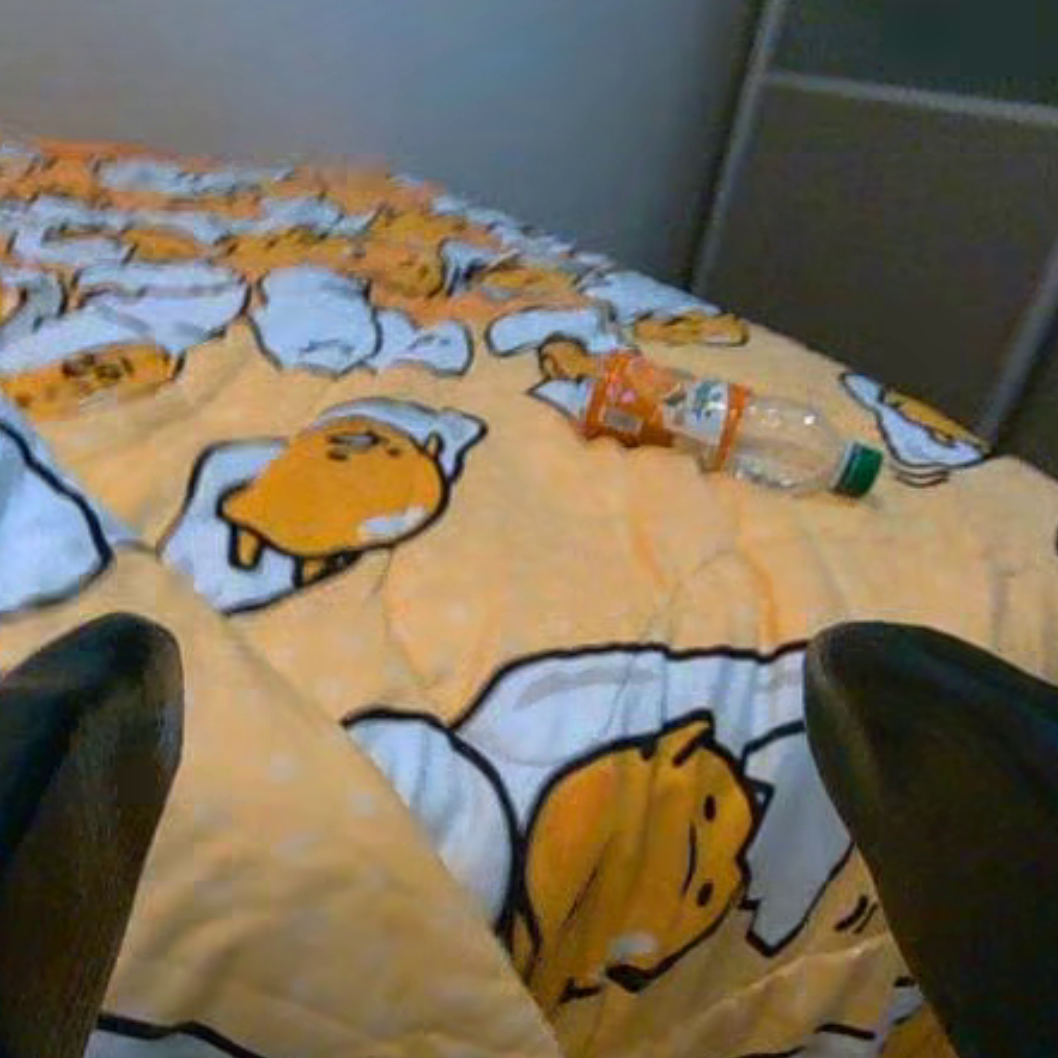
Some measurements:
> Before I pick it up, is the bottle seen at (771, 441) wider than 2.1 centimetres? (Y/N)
Y
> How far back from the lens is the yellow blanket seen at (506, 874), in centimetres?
Roughly 39.0 centimetres.
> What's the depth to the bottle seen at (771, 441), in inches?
Maybe 23.7 inches.
